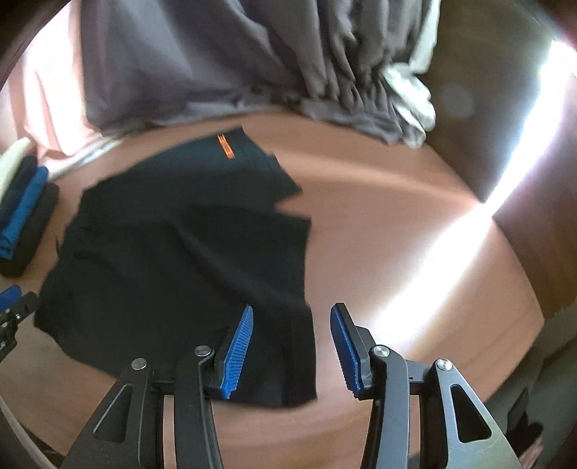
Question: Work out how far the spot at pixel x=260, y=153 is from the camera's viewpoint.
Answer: Around 12.3in.

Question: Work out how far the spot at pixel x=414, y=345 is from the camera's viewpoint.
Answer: Around 6.4in.

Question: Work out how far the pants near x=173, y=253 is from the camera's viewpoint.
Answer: Around 7.6in.

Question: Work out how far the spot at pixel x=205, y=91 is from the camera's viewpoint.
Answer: Around 14.6in.

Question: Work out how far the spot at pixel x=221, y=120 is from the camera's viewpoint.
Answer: Around 15.5in.

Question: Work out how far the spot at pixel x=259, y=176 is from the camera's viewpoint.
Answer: Around 10.6in.

